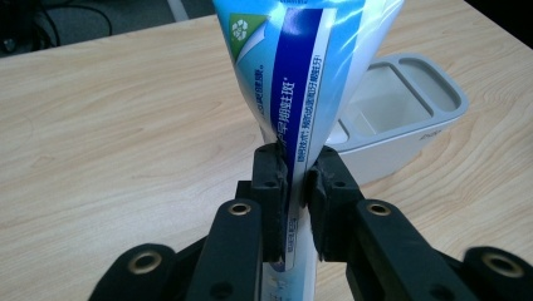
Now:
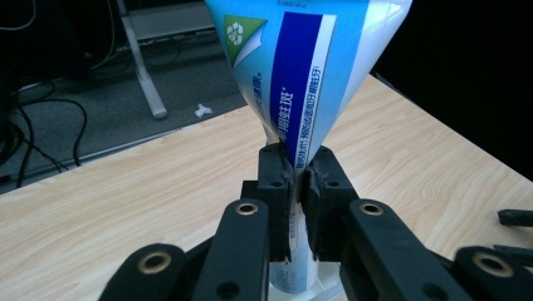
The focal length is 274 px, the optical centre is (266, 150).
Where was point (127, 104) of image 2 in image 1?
[153, 19]
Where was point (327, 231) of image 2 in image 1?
on the gripper
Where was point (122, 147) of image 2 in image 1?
hidden
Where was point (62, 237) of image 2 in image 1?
[123, 90]
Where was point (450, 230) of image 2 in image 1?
[511, 131]
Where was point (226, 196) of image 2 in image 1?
hidden
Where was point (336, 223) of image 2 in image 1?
on the gripper
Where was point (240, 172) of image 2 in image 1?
hidden
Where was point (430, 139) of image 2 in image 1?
[498, 50]
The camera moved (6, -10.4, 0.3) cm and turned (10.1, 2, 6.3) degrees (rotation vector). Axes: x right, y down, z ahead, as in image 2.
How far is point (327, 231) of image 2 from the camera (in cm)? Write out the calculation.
Match in image 1: it moves with the camera, so can't triangulate
Estimated depth ≈ 8.1 cm
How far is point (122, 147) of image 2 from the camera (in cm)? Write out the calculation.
Match in image 1: hidden, so can't triangulate
Estimated depth ≈ 126.3 cm
